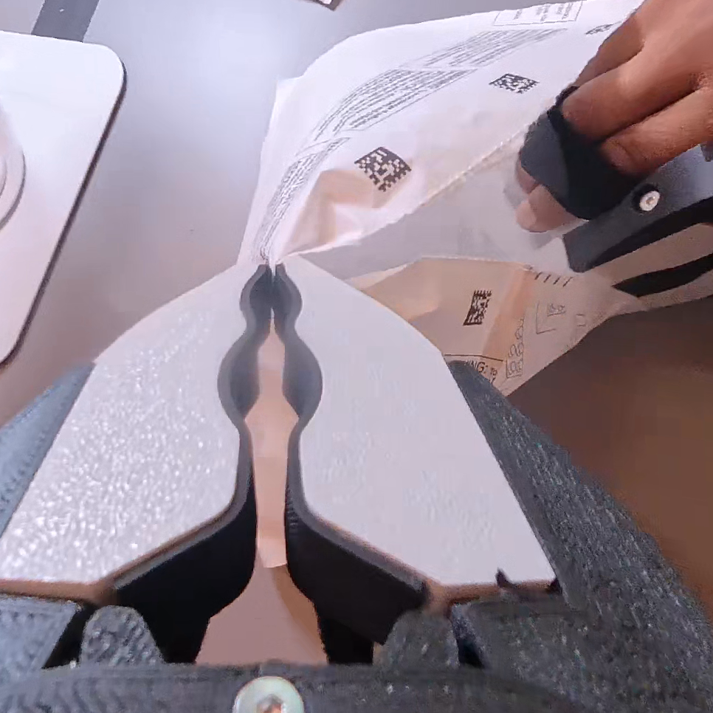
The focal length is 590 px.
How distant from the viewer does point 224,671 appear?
2.14 inches

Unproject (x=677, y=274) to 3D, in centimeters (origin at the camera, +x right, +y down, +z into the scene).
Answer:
(10.9, -3.1, 22.7)

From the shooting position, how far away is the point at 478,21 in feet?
0.75

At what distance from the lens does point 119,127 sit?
0.35m

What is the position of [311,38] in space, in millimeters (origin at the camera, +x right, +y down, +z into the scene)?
(-29, -186, 330)

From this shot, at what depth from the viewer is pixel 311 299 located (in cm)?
11.0

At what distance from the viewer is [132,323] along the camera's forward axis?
0.32 meters

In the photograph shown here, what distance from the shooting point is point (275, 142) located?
16.2cm

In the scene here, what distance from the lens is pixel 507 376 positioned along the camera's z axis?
0.700 ft

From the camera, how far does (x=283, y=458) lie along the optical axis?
291 millimetres

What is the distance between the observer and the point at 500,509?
0.08m
